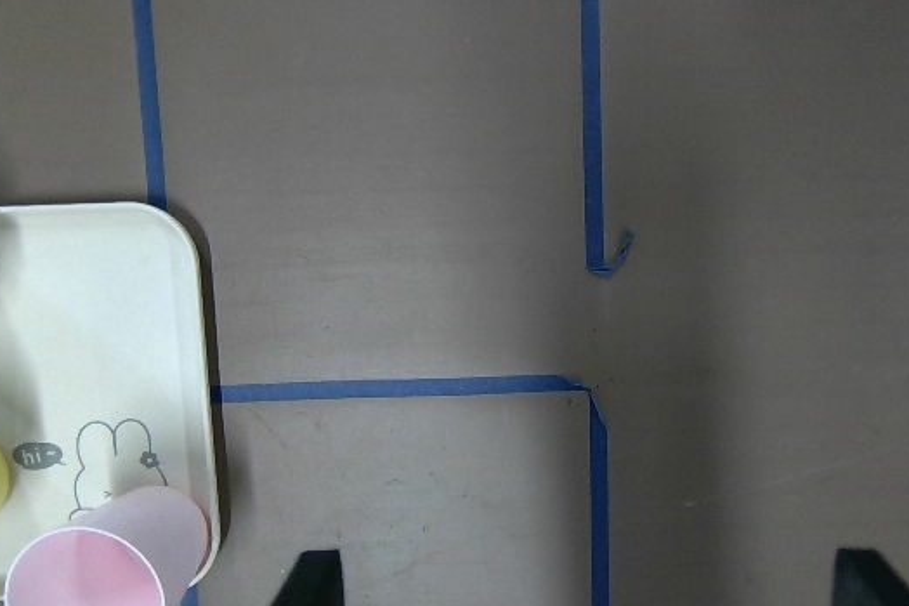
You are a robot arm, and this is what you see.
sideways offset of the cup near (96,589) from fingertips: Left: 25 cm
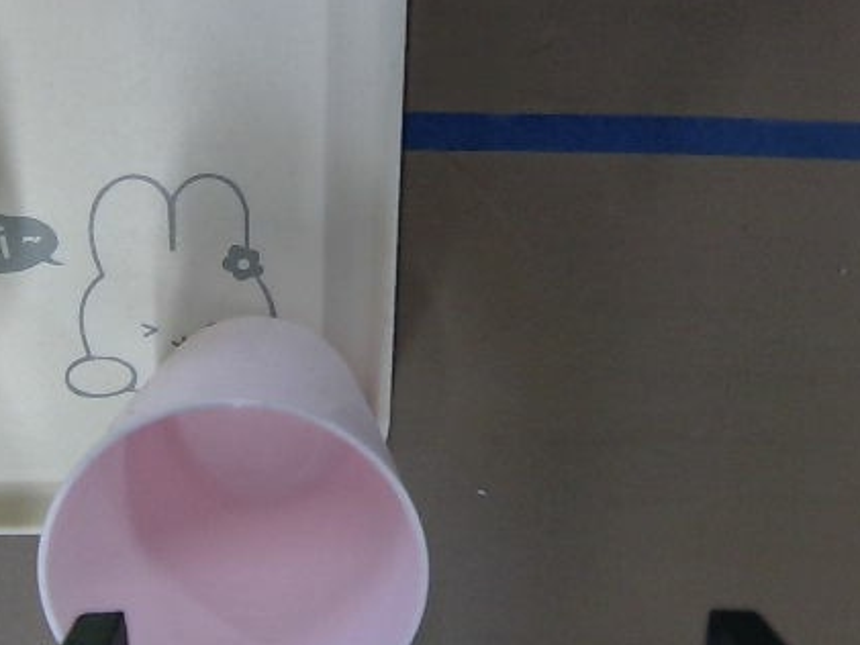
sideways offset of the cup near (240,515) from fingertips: Left: 5 cm
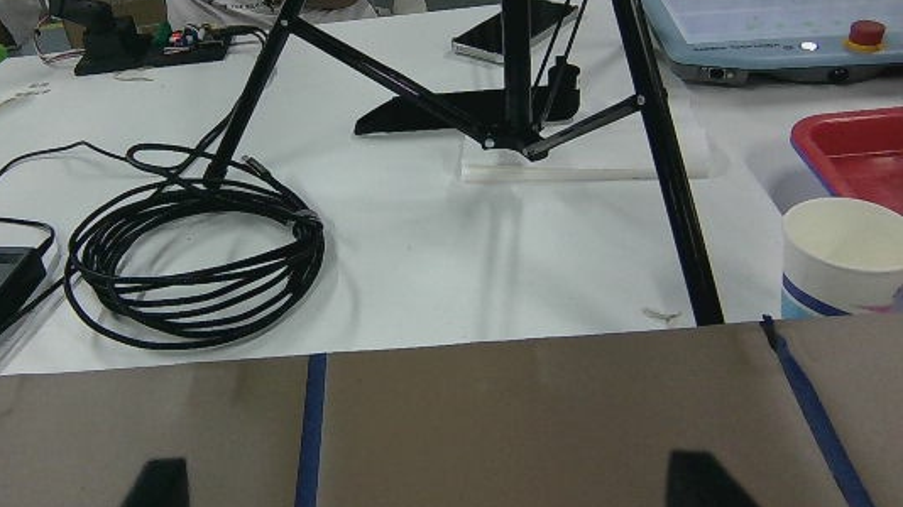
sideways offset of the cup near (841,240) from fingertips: Right: 27 cm
